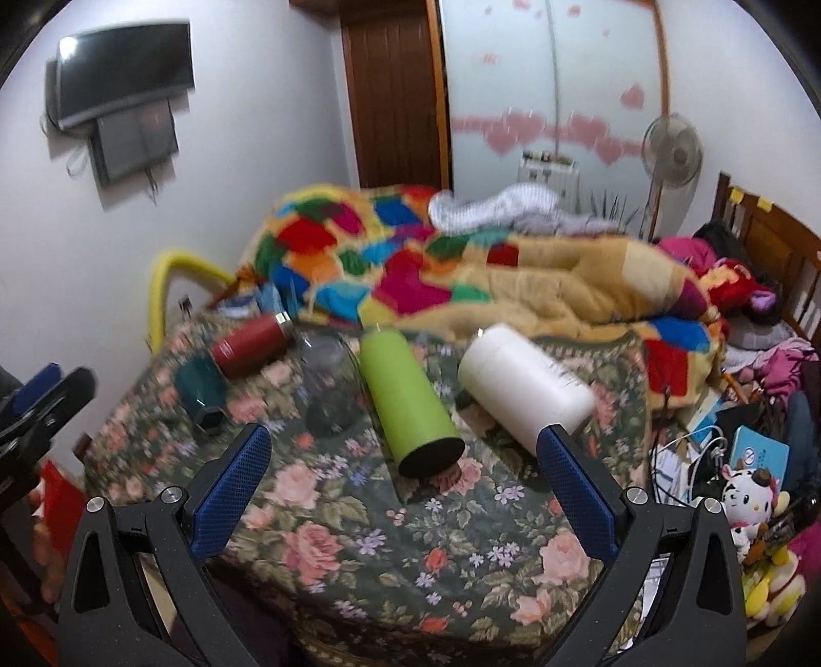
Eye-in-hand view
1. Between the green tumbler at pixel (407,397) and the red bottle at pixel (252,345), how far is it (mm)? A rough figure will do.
252 mm
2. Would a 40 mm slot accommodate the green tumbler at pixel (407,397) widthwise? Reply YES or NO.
NO
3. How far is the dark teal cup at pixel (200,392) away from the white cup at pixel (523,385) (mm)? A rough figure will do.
368 mm
